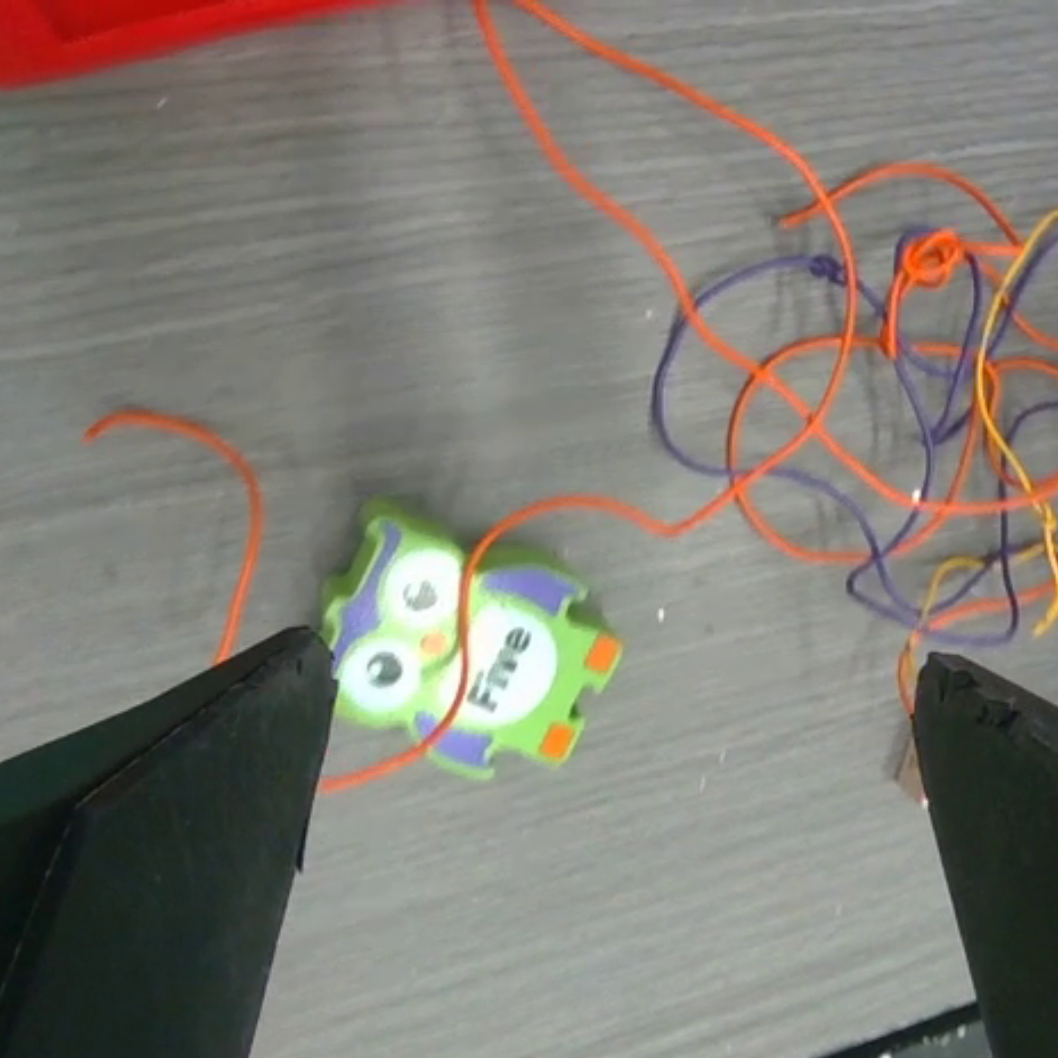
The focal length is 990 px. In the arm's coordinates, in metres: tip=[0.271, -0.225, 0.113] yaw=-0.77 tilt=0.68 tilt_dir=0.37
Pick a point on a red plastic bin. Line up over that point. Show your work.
Red plastic bin: pixel (19, 46)
Where the gripper would land: (492, 524)
Gap right in the image ≈ -0.082 m
Gap up in the image ≈ 0.095 m
Image right, in the arm's axes = (cos(yaw), sin(yaw)) = (cos(-0.77), sin(-0.77)) = (0.718, -0.696)
Image up, in the arm's axes = (-sin(yaw), cos(yaw)) = (0.696, 0.718)
Move = gap right × image right + gap up × image up = -0.082 × (0.718, -0.696) + 0.095 × (0.696, 0.718) = (0.007, 0.125) m
Goal = tip + move = (0.271, -0.225) + (0.007, 0.125) = (0.278, -0.100) m
Distance to move = √(0.007² + 0.125²) = 0.125 m
Lined up to begin with (within 0.02 m)? 0.125 ≥ 0.02, so no
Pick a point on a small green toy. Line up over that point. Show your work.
Small green toy: pixel (543, 639)
Where the gripper would land: (492, 524)
Gap right in the image ≈ 0.007 m
Gap up in the image ≈ -0.025 m
Image right, in the arm's axes = (cos(yaw), sin(yaw)) = (cos(-0.77), sin(-0.77)) = (0.718, -0.696)
Image up, in the arm's axes = (-sin(yaw), cos(yaw)) = (0.696, 0.718)
Move = gap right × image right + gap up × image up = 0.007 × (0.718, -0.696) + (-0.025) × (0.696, 0.718) = (-0.012, -0.023) m
Goal = tip + move = (0.271, -0.225) + (-0.012, -0.023) = (0.259, -0.248) m
Distance to move = √((-0.012)² + (-0.023)²) = 0.026 m
Lined up to begin with (within 0.02 m)? 0.026 ≥ 0.02, so no
